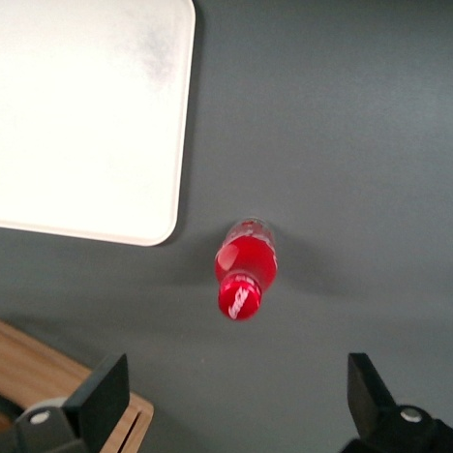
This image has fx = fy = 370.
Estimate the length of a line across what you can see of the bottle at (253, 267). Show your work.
True size ≈ 5.0 cm
Endpoints: (215, 272), (276, 265)
Size in the image = √((276 − 215)² + (272 − 265)²) = 61 px
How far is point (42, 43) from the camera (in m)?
0.378
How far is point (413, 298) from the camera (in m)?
0.427
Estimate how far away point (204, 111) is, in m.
0.390
